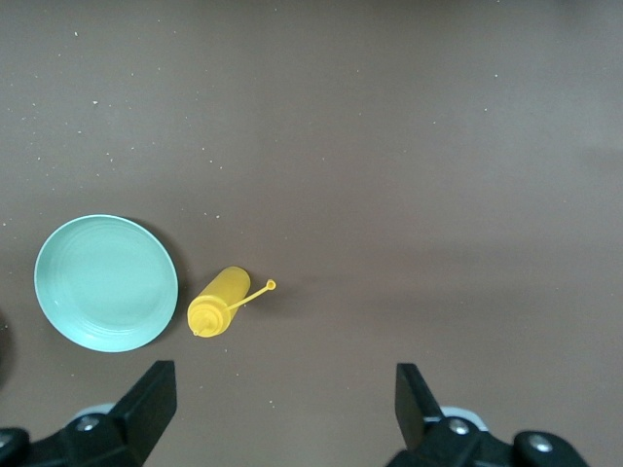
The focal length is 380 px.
Point column 600, row 93 is at a depth of 51.5cm.
The distance separating the yellow squeeze bottle at pixel column 219, row 302 and the mint-green plate at pixel column 106, row 282 is roughly 23.5cm.
For the mint-green plate at pixel column 106, row 282 versus the yellow squeeze bottle at pixel column 219, row 302, the deeper object is the mint-green plate.
